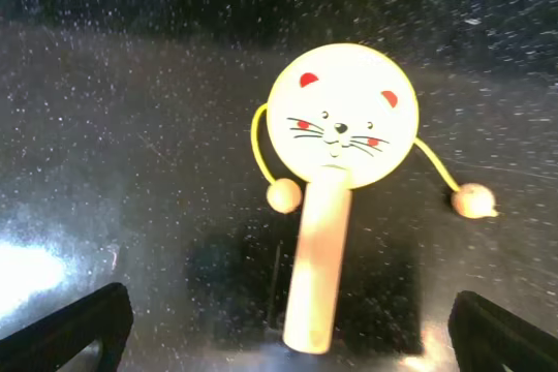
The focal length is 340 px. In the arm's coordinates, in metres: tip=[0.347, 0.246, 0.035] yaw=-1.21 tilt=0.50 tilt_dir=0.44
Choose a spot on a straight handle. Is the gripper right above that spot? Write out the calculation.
Straight handle: at (317, 274)
Spot straight below the gripper: (292, 289)
Offset right in the image ≈ 0.008 m
Offset up in the image ≈ 0.005 m
Image right, in the arm's axes = (cos(yaw), sin(yaw)) = (cos(-1.21), sin(-1.21)) = (0.353, -0.936)
Image up, in the arm's axes = (-sin(yaw), cos(yaw)) = (0.936, 0.353)
Move = offset right × image right + offset up × image up = 0.008 × (0.353, -0.936) + 0.005 × (0.936, 0.353) = (0.008, -0.006) m
Target = tip + move = (0.347, 0.246) + (0.008, -0.006) = (0.355, 0.240) m
Length of the move = √(0.008² + (-0.006)²) = 0.010 m
Lined up (within 0.02 m)? 0.010 < 0.02, so yes
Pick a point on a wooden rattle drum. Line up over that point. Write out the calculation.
Wooden rattle drum: at (341, 114)
Spot straight below the gripper: (292, 289)
Offset right in the image ≈ 0.014 m
Offset up in the image ≈ 0.055 m
Image right, in the arm's axes = (cos(yaw), sin(yaw)) = (cos(-1.21), sin(-1.21)) = (0.353, -0.936)
Image up, in the arm's axes = (-sin(yaw), cos(yaw)) = (0.936, 0.353)
Move = offset right × image right + offset up × image up = 0.014 × (0.353, -0.936) + 0.055 × (0.936, 0.353) = (0.056, 0.006) m
Target = tip + move = (0.347, 0.246) + (0.056, 0.006) = (0.403, 0.252) m
Length of the move = √(0.056² + 0.006²) = 0.056 m
Lined up before moving (within 0.02 m)? 0.056 ≥ 0.02, so no
